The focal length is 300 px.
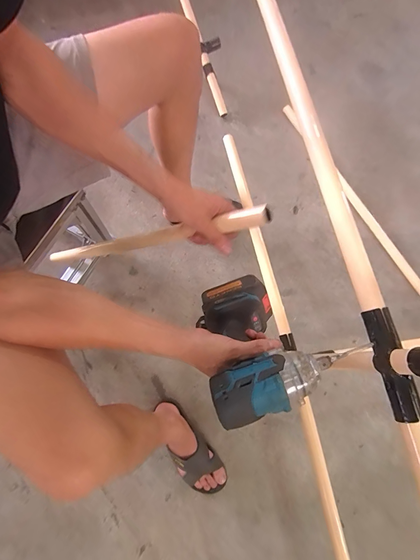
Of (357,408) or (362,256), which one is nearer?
(362,256)

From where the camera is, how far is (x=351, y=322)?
852mm

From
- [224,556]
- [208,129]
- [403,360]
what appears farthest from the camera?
[208,129]

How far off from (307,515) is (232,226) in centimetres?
71.6

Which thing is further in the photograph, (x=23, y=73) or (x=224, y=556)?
(x=224, y=556)

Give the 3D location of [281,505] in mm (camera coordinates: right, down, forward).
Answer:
(170, 540, 721)

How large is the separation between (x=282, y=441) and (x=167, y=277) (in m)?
0.533

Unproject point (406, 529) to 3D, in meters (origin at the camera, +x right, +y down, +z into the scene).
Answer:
(0.477, 0.605, 0.732)

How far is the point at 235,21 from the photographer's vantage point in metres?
1.149

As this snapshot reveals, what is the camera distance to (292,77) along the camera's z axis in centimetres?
46.2

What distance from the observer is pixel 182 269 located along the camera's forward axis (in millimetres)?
893

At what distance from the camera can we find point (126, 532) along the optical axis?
2.341 ft

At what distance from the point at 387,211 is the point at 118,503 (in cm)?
111.9

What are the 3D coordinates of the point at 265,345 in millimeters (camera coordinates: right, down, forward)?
(72, 84, 389)

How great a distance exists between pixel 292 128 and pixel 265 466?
3.458ft

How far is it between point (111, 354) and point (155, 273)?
25.6 cm

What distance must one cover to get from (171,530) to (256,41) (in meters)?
1.542

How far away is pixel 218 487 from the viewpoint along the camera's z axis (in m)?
0.739

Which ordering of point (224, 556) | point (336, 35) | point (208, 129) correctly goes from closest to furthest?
point (224, 556) → point (208, 129) → point (336, 35)

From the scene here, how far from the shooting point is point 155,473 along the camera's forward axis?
755 millimetres

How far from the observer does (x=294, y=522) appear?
0.709 m

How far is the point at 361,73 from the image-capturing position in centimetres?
112.4

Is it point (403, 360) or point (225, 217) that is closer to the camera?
point (403, 360)
